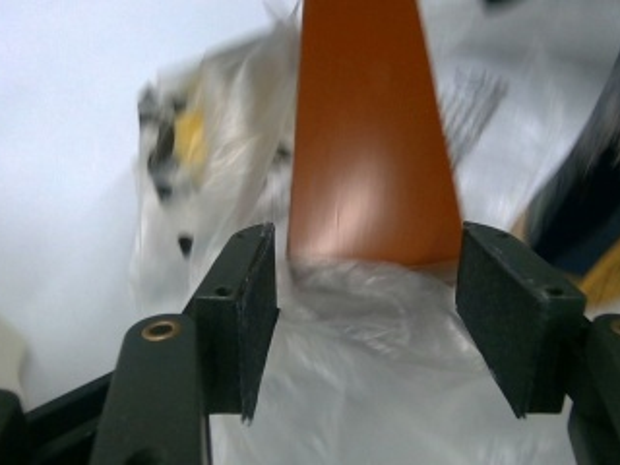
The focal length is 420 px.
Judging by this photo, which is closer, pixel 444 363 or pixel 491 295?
pixel 491 295

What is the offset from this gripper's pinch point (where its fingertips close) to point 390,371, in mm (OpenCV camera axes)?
(10, 35, 12)

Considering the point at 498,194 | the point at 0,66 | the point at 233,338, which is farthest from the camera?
the point at 0,66

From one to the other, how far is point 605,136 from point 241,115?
6.17 inches

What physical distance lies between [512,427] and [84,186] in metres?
0.20

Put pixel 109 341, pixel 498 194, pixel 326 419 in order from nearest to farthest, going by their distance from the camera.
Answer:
1. pixel 326 419
2. pixel 109 341
3. pixel 498 194

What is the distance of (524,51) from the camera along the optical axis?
23.5 centimetres

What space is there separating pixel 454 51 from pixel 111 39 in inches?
8.60

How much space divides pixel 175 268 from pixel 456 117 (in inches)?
6.00

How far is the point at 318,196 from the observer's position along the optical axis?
0.15m

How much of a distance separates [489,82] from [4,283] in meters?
0.25

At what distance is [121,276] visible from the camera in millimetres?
172

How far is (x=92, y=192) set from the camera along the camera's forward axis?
0.20m

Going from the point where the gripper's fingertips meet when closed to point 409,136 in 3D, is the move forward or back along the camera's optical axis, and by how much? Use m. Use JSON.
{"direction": "forward", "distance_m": 0.034}

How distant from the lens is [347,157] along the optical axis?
0.494 feet

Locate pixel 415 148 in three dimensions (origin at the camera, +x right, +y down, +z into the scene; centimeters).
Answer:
(3.7, -2.9, 14.4)

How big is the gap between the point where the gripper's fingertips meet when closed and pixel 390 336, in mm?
36

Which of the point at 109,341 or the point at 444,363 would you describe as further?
the point at 109,341

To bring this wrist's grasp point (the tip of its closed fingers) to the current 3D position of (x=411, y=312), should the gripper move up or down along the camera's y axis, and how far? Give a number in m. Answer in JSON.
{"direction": "down", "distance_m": 0.020}

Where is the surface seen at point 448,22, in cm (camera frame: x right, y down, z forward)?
(8.5, -12.9, 25.2)

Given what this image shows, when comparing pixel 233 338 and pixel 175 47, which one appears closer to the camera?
pixel 233 338

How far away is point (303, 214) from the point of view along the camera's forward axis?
0.15 m

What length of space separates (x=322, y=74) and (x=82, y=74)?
0.17 meters

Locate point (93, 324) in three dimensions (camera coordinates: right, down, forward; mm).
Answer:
(-82, 35, 161)

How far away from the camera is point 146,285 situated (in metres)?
0.16

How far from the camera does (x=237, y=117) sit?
0.678ft

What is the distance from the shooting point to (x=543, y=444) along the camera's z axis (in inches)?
4.38
